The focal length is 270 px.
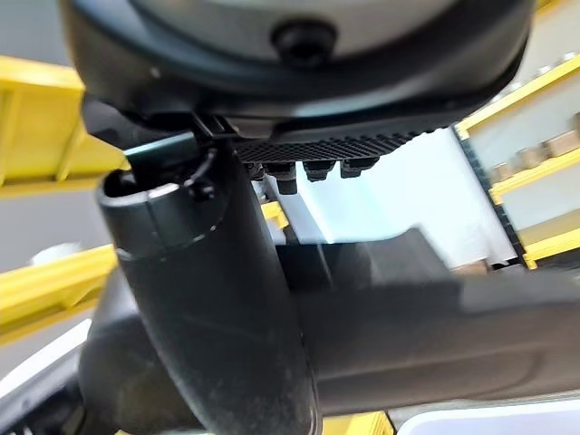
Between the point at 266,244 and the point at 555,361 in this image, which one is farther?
the point at 555,361

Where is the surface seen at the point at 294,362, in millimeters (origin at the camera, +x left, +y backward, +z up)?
(-1, -75, -37)

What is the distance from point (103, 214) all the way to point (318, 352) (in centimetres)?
8.2

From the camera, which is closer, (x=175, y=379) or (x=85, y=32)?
(x=85, y=32)

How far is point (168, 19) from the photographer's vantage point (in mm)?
41

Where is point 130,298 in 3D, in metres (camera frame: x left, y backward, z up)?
(0.063, -0.107, -0.028)

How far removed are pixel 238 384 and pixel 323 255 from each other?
44mm

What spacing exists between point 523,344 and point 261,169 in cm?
12.7

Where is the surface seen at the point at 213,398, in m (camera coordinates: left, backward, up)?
(0.020, -0.070, -0.044)

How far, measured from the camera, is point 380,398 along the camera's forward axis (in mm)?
117

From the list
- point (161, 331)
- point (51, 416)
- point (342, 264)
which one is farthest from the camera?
point (51, 416)

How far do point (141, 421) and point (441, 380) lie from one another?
13.4 cm

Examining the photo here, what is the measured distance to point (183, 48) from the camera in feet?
0.144

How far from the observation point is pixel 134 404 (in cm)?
11.9

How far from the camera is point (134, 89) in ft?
0.170

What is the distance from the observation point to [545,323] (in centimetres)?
10.7

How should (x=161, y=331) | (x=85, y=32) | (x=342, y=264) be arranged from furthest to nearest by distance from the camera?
(x=342, y=264), (x=161, y=331), (x=85, y=32)

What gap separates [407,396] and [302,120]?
124 millimetres

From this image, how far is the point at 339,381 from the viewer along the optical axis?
0.366 feet

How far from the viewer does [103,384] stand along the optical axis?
117mm

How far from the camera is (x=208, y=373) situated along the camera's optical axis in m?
0.067

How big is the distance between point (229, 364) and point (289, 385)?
2.0 cm
